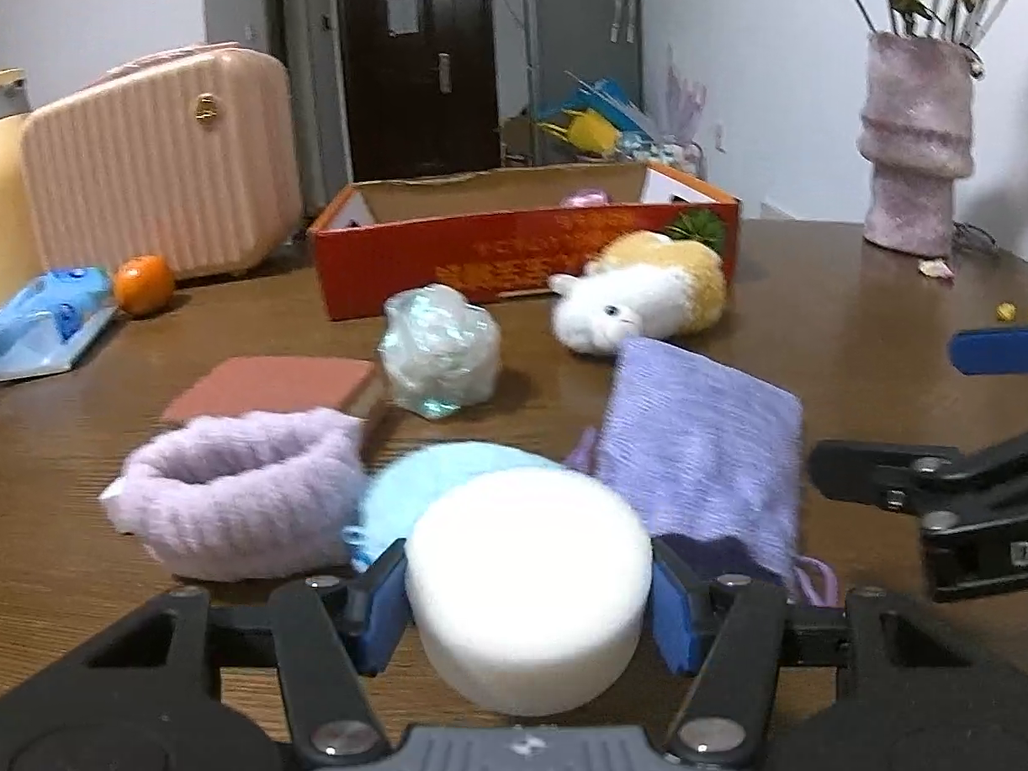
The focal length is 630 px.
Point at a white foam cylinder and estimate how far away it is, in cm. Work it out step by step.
Position in the image: (527, 565)
Endpoints: (408, 592), (648, 592)
Size in the image = 648 - 408 = 240 px
Real size ≈ 5.1 cm
Depth = focal length * real size / size in the image = 630 * 5.1 / 240 = 13.4 cm
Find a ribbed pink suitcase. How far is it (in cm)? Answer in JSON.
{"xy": [172, 158], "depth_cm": 51.4}
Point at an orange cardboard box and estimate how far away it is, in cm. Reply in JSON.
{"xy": [490, 234], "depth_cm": 44.4}
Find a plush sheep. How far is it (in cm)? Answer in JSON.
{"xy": [658, 287], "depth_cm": 36.8}
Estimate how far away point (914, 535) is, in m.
0.23
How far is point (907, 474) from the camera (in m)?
0.14
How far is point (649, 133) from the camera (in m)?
2.25
